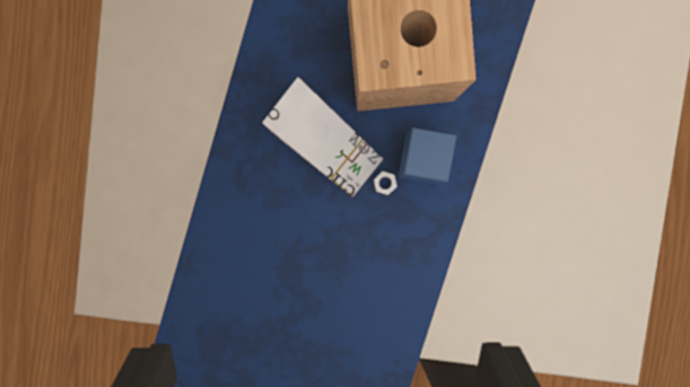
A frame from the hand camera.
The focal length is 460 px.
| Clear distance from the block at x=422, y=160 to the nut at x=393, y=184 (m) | 0.004 |
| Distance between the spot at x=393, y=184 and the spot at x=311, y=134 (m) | 0.091 |
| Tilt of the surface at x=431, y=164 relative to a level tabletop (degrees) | 0 |
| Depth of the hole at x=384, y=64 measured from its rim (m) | 0.005 |
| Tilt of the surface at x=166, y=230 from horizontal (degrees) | 0 |
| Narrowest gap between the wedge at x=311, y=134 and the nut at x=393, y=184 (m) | 0.006 |
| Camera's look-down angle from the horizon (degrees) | 89 |
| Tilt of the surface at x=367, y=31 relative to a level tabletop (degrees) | 0 |
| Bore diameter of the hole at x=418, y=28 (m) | 0.028 |
